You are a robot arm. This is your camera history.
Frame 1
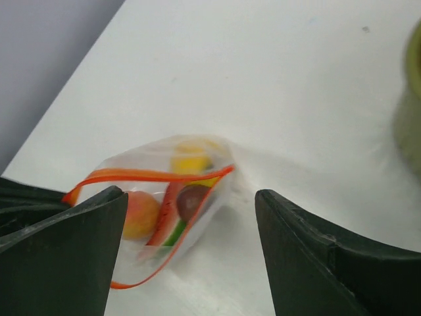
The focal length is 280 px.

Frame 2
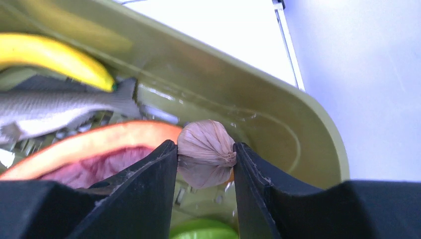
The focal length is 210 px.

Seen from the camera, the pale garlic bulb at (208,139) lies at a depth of 13.4 centimetres.
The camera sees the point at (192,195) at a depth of 27.3 centimetres.
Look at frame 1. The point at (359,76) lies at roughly 43.2 centimetres from the camera.
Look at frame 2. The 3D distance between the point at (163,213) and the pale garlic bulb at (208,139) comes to 5.0 centimetres.
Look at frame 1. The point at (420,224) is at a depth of 35.1 centimetres.
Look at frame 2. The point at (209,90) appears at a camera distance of 21.2 centimetres.
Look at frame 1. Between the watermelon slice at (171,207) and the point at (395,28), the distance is 42.8 centimetres.
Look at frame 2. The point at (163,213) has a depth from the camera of 10.4 centimetres.
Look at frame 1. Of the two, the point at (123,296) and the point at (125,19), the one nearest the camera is the point at (123,296).
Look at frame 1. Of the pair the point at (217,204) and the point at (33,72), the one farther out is the point at (33,72).
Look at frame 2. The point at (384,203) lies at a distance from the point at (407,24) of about 29.6 centimetres.
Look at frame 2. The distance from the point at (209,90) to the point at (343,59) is 20.9 centimetres.
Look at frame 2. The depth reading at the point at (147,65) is 21.0 centimetres.
